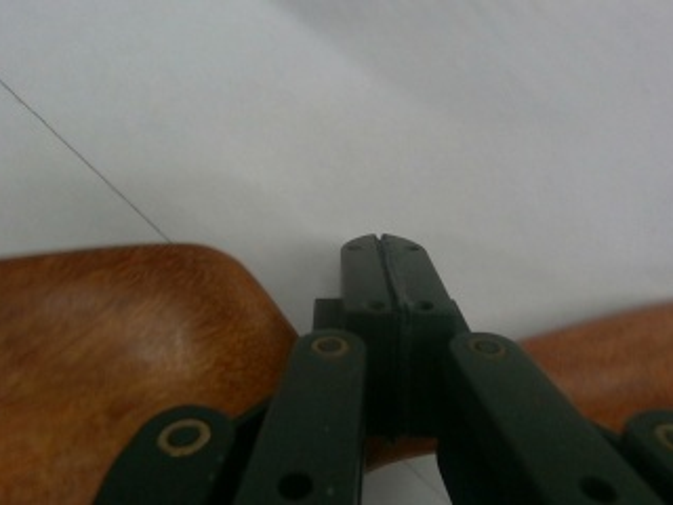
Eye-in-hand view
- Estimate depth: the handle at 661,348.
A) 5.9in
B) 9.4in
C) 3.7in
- C
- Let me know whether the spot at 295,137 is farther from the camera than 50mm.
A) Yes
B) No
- A
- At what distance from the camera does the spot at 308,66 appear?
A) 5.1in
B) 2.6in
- A
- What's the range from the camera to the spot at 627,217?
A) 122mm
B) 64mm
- A
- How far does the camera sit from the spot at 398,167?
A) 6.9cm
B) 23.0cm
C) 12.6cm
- C
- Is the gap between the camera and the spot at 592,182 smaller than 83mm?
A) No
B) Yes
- A
